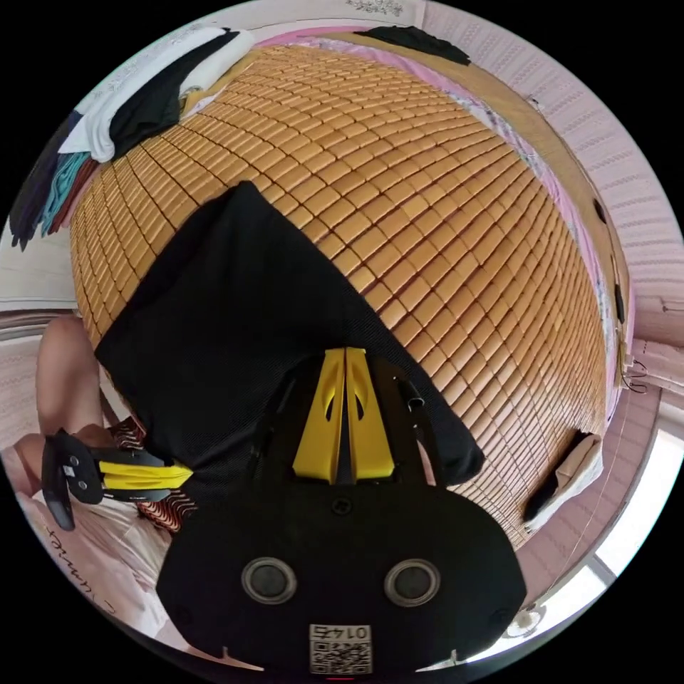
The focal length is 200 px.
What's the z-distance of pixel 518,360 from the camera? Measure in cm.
about 20.5 centimetres

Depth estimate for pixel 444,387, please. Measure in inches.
about 7.9 inches

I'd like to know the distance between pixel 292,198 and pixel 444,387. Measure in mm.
about 260 millimetres

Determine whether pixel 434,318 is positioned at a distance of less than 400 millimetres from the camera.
yes

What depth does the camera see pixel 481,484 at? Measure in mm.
about 216 millimetres

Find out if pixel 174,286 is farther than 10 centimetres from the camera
yes

